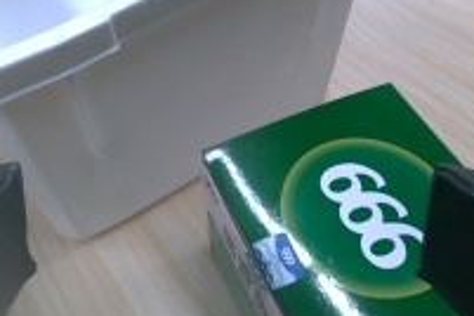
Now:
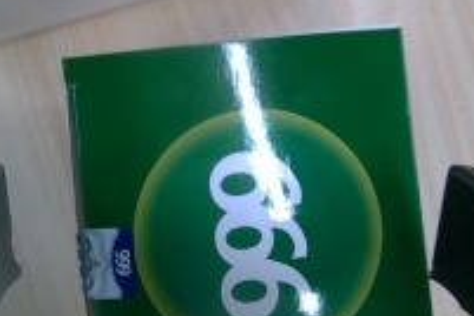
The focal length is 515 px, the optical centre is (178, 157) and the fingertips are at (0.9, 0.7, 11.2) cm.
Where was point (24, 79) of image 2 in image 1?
[143, 248]
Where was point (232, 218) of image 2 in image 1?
[347, 205]
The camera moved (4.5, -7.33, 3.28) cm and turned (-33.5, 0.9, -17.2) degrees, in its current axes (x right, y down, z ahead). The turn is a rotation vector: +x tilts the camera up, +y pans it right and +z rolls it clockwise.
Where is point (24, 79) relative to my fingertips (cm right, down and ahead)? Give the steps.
In image 1: (143, 248)
Lens distortion: small
Corrected for the turn = (143, 248) rotated by (33.5, -0.9, 17.2) degrees = (153, -80)
Shift in y = -80 - 79 = -159 px
Pixels from centre = -80 - 157 = -237 px
Depth = (focal length × move down - pixels from centre × move ahead) / shift = (515 × (-7.33) - (-237) × 3.28) / (-159) = (-3774.95 - (-777.36)) / (-159) = -2997.59 / (-159) = 18.9 cm
Right of the camera = (x - centre x) × depth / focal length = (24 - 178) × 18.9 / 515 = -5.7 cm
Down from the camera = (y - centre y) × depth / focal length = (79 - 157) × 18.9 / 515 = -2.9 cm
Offset = (right, down, depth) - fingertips = (-5.7, -2.9, 18.9) - (0.9, 0.7, 11.2) = (-6.6, -3.6, 7.7) cm
If I closed now, would that point be between the fingertips? no
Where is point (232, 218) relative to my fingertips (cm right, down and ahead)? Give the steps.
In image 1: (347, 205)
Lens distortion: small
Corrected for the turn = (347, 205) rotated by (33.5, -0.9, 17.2) degrees = (379, -57)
Shift in y = -57 - 218 = -275 px
Pixels from centre = -57 - 157 = -214 px
Depth = (focal length × move down - pixels from centre × move ahead) / shift = (515 × (-7.33) - (-214) × 3.28) / (-275) = (-3774.95 - (-701.92)) / (-275) = -3073.03 / (-275) = 11.2 cm
Right of the camera = (x - centre x) × depth / focal length = (232 - 178) × 11.2 / 515 = 1.2 cm
Down from the camera = (y - centre y) × depth / focal length = (218 - 157) × 11.2 / 515 = 1.3 cm
Offset = (right, down, depth) - fingertips = (1.2, 1.3, 11.2) - (0.9, 0.7, 11.2) = (0.3, 0.6, 0.0) cm
If I closed now, would that point be between the fingertips? yes
